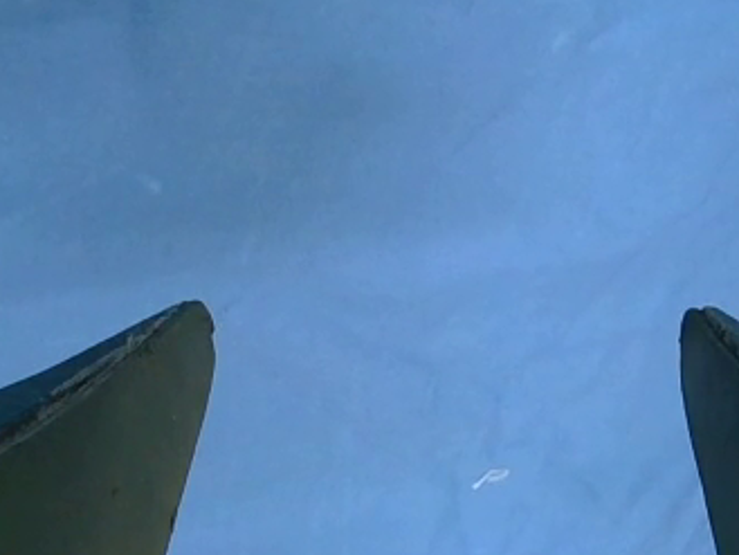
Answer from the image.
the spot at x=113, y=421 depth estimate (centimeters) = 11.5
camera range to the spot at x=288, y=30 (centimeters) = 21.5
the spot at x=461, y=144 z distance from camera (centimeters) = 25.4
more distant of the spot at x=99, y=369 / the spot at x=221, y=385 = spot at x=221, y=385
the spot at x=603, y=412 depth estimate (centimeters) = 36.0
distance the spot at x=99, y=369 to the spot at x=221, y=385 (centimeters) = 16.2
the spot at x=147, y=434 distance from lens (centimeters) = 12.6
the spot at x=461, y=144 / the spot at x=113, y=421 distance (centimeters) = 16.2
